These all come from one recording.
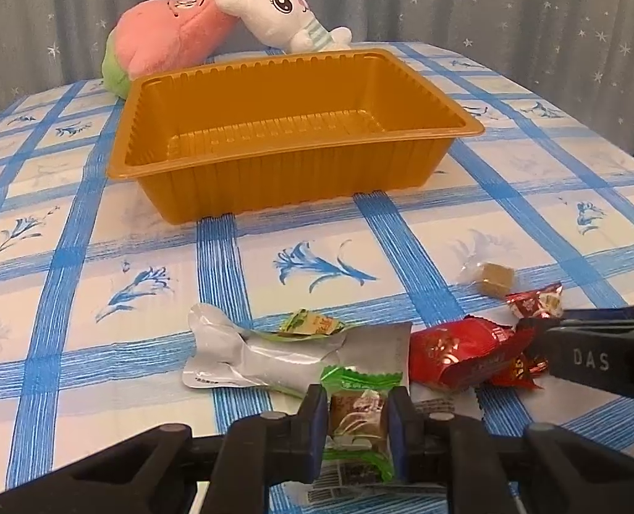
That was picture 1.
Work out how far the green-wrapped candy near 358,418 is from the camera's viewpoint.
approximately 13.8 cm
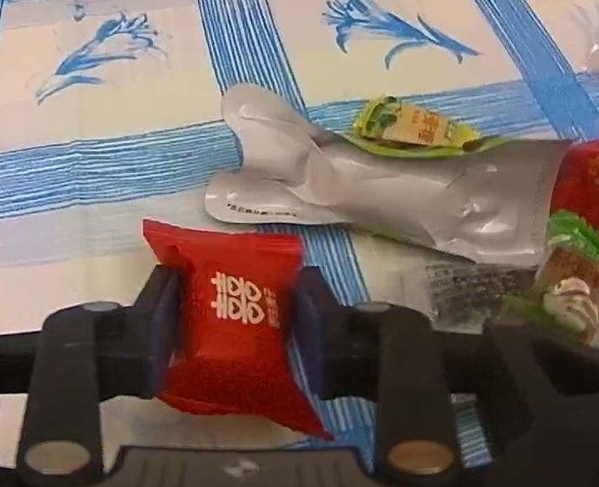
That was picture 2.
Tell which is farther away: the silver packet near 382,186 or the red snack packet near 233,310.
the silver packet
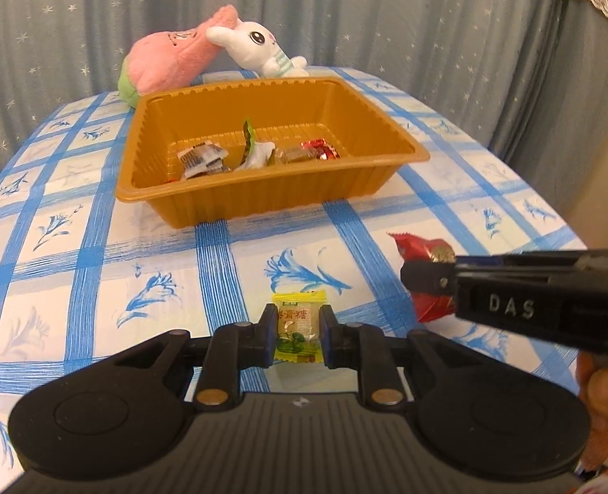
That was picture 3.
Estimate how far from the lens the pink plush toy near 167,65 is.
approximately 36.0 cm
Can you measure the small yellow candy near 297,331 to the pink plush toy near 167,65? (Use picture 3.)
approximately 43.9 cm
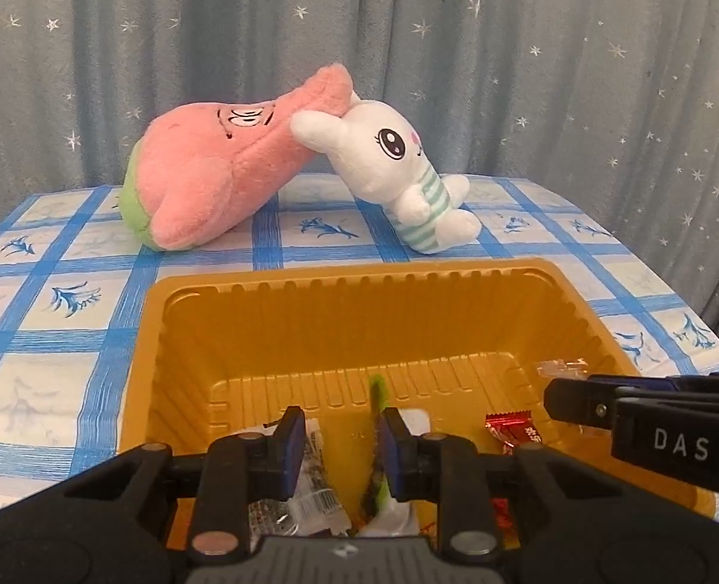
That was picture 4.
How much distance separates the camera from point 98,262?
approximately 36.7 cm
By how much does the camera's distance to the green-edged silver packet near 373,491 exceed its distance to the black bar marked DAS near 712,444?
approximately 11.0 cm
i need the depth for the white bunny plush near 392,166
approximately 35.1 cm
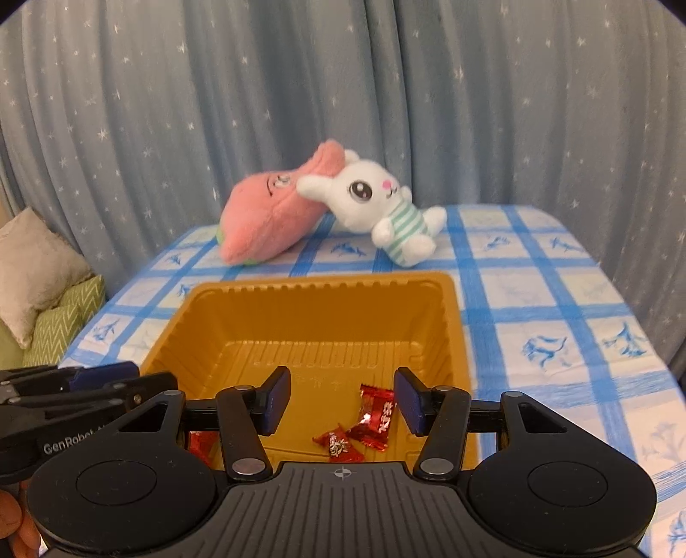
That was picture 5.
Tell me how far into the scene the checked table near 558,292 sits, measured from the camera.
approximately 32.7 cm
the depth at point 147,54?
approximately 47.3 cm
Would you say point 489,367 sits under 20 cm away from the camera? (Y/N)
N
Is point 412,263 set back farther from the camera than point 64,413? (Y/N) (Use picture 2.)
Y
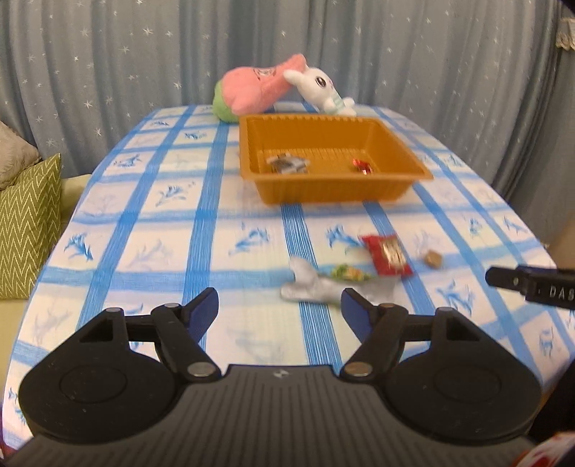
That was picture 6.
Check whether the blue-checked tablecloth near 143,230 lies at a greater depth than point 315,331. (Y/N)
Y
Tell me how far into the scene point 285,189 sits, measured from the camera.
approximately 33.7 cm
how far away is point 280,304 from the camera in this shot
approximately 25.0 cm
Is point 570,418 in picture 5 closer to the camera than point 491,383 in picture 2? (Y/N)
N
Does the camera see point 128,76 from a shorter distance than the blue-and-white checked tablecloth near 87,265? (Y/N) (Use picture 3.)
N
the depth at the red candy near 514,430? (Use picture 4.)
approximately 23.9 cm
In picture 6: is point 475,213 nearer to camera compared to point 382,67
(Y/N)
Y
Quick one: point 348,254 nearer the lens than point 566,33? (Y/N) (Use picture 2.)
Y
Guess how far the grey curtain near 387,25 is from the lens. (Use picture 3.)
approximately 66.3 cm
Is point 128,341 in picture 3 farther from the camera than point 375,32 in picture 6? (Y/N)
N
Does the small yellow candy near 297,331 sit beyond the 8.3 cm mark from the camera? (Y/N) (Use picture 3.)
Y
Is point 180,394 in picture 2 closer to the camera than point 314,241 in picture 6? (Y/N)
Y
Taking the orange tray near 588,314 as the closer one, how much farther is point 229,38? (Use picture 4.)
approximately 29.7 cm
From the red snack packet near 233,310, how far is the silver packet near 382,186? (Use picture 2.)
approximately 6.1 cm
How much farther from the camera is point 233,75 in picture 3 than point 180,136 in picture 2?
35.9 cm
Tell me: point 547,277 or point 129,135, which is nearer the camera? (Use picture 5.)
point 547,277
